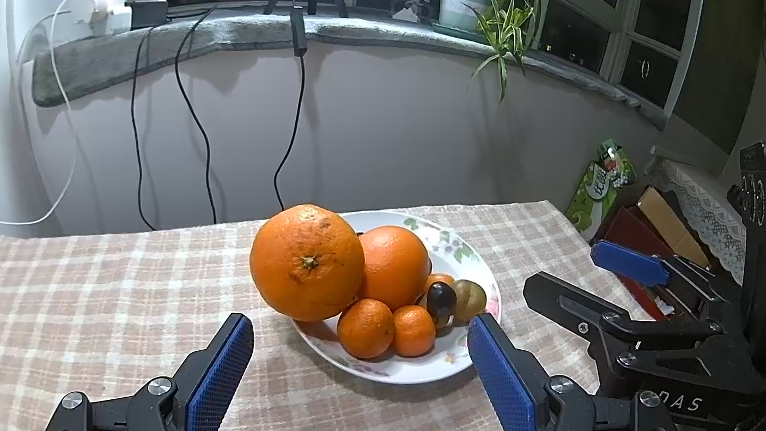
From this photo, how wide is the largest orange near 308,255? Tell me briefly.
The largest orange near 308,255 is approximately 2.7 inches in width.
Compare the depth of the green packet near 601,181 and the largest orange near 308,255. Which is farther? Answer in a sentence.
Given the green packet near 601,181 and the largest orange near 308,255, the farther one from the lens is the green packet.
